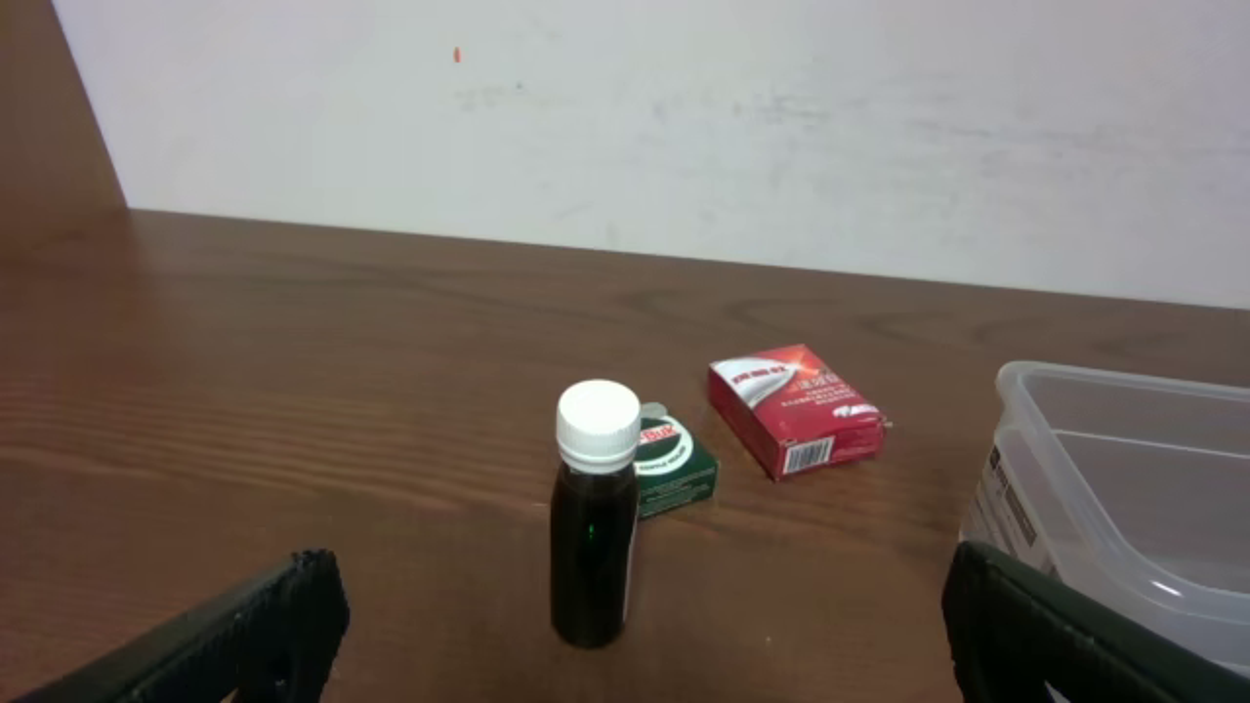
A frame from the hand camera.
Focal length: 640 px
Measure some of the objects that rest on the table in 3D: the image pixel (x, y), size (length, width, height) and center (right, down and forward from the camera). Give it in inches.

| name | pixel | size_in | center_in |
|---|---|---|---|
| black bottle | [594, 502] | [1.2, 1.2, 4.5] | [-0.4, 2.7, 9.5] |

